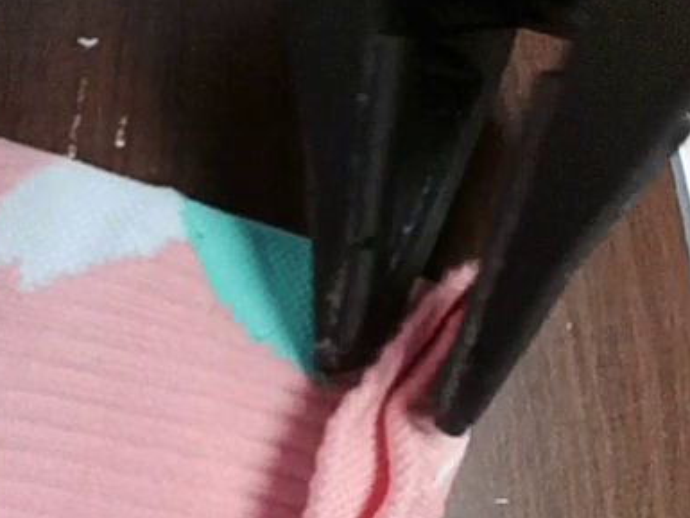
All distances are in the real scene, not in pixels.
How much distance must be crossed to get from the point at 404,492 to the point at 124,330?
0.170 feet

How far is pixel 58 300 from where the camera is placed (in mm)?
89

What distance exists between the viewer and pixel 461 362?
8.3 cm

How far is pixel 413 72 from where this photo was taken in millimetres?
88

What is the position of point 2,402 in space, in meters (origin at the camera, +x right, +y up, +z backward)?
(-0.053, -0.021, -0.082)

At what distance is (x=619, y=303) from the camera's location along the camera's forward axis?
0.454 feet

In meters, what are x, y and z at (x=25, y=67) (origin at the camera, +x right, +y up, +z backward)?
(-0.061, 0.038, -0.103)

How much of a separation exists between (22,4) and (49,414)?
8.3 centimetres

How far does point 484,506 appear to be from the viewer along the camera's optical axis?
11.2cm

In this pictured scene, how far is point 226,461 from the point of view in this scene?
0.092m

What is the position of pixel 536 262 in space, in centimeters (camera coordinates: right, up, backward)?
(2.3, 0.0, -7.1)

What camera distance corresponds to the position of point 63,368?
87 mm

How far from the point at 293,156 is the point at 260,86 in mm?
17

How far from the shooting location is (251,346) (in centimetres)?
9.9

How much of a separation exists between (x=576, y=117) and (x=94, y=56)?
0.298ft

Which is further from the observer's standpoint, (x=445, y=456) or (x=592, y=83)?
(x=445, y=456)

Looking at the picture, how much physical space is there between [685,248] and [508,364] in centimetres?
10.5

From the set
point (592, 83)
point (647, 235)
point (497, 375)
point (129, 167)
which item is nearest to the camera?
point (592, 83)

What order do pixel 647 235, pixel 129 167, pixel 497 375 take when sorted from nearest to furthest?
pixel 497 375
pixel 129 167
pixel 647 235

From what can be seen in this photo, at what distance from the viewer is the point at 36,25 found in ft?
0.346

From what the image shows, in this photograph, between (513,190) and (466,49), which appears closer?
(513,190)

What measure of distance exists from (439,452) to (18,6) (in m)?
0.119
